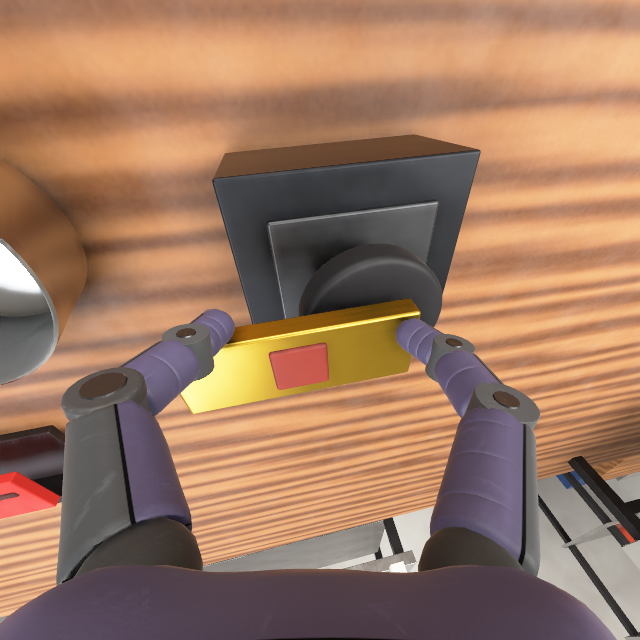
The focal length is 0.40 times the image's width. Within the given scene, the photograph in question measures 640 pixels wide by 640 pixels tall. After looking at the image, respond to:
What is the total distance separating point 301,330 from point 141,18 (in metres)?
0.21

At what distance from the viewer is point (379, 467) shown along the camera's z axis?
2.176 ft

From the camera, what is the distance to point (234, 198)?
0.16 m

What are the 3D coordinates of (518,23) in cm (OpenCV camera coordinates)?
(14.5, -21.7, 20.3)

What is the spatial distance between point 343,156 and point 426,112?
0.363ft

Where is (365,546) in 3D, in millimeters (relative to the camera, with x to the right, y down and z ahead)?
(302, 1503, 1839)

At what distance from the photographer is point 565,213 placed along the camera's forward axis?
0.31m

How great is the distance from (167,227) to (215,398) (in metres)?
0.17

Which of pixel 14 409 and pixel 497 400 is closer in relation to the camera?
pixel 497 400

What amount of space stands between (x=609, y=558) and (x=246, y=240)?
4.77 meters

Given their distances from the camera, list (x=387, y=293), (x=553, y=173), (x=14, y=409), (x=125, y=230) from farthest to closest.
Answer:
(x=14, y=409) > (x=553, y=173) > (x=125, y=230) > (x=387, y=293)

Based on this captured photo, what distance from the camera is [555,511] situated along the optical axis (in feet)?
10.48

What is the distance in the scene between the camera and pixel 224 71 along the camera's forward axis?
189 millimetres

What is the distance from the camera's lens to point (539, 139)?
25.8 centimetres

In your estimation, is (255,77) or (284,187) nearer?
(284,187)

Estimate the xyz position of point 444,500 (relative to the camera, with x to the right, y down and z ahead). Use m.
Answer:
(0.027, 0.039, 0.061)

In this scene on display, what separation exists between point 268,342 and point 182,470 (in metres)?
0.50

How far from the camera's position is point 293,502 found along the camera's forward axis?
2.288 feet

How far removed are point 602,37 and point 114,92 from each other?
0.37 m

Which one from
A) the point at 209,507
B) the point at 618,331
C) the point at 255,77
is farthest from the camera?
the point at 209,507

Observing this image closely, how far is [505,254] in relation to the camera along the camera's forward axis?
33.4cm

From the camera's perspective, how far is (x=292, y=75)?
0.20 meters

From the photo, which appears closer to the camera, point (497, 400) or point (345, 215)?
point (497, 400)
